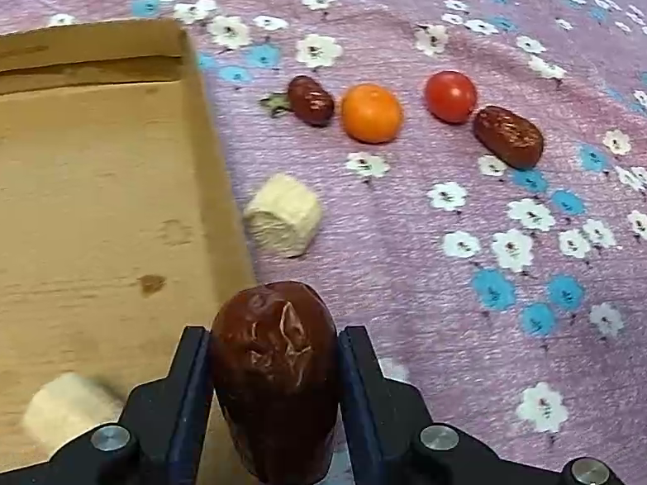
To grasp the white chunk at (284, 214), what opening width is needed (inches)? About 1.2 inches.
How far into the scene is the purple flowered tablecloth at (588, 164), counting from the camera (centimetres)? About 26.9 centimetres.
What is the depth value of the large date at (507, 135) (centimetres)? About 25.6 centimetres.
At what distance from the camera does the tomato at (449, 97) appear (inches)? About 10.6 inches.
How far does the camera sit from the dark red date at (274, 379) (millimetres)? About 102 millimetres.
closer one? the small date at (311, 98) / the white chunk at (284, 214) The white chunk.
